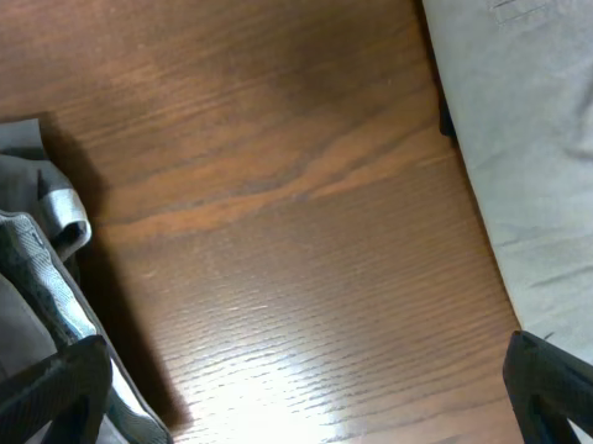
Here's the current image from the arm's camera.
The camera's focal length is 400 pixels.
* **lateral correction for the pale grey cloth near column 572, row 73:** Right.
